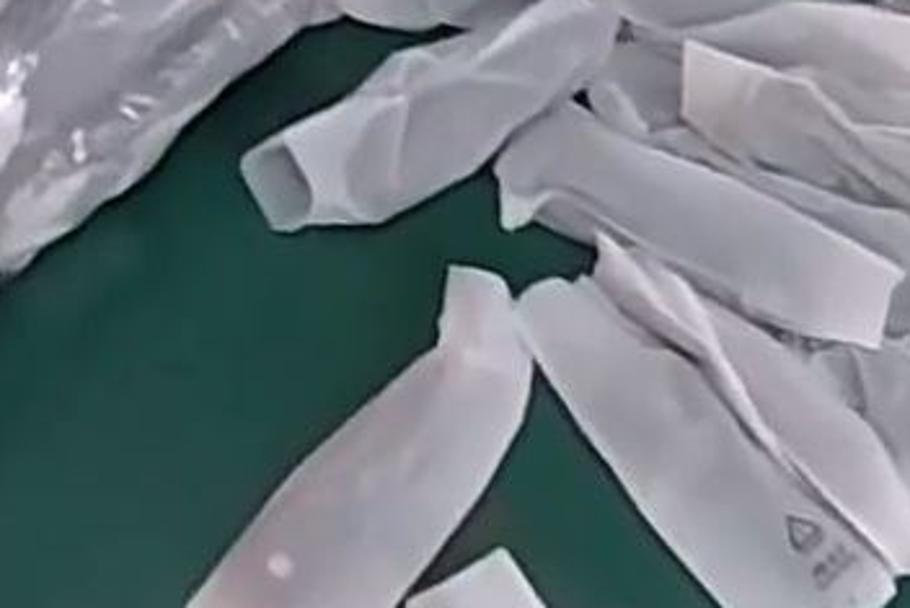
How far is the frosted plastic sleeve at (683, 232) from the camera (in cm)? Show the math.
Endpoints: (503, 152), (890, 299)
Actual size: about 14.4 cm
Size in the image = sqrt((890 - 503)^2 + (299 - 152)^2) = 414 px
Focal length: about 1590 px
Distance = focal length * actual size / size in the image = 1590 * 14.4 / 414 = 55.3 cm
